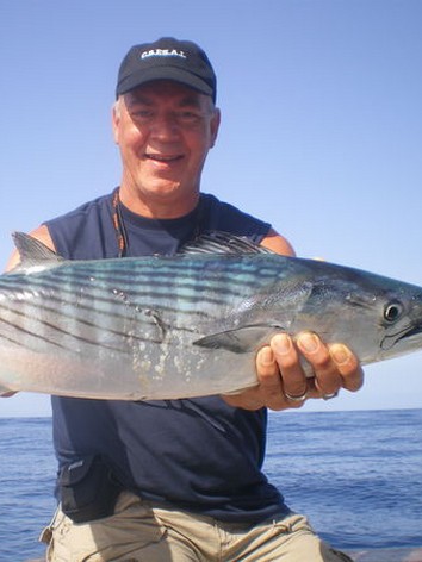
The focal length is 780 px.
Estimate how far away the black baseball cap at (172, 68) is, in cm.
124.0
